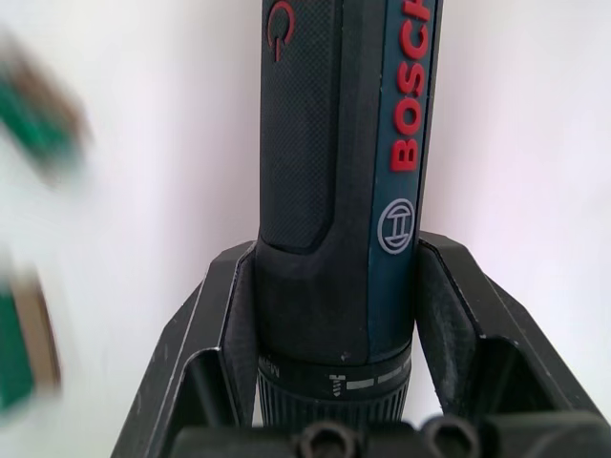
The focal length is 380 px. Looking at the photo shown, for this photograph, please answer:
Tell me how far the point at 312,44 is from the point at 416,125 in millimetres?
24

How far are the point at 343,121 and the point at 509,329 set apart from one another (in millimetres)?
44

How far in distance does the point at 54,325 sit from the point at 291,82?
0.463 feet

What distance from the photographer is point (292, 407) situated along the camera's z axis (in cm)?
8.2

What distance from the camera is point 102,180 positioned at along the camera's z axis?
0.450ft

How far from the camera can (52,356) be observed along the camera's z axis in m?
0.14

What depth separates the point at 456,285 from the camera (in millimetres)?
67

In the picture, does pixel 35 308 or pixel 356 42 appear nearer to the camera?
pixel 356 42

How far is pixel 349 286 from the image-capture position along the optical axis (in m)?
0.07

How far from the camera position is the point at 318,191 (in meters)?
0.07

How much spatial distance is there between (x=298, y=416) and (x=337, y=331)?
23 mm

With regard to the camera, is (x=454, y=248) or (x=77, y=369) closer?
(x=454, y=248)

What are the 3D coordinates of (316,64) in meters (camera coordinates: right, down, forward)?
(0.001, -0.029, 0.066)

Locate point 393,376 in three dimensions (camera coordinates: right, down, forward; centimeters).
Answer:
(1.8, 3.2, 8.1)

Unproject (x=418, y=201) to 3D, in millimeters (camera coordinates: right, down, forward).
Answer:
(22, -5, 77)

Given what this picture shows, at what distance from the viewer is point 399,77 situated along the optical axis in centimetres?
6.6

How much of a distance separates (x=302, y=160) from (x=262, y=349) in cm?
4.4

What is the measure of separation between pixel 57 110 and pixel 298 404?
0.439 ft

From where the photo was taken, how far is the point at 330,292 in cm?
7.3

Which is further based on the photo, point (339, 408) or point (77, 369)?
point (77, 369)

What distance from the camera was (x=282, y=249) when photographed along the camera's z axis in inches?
3.01
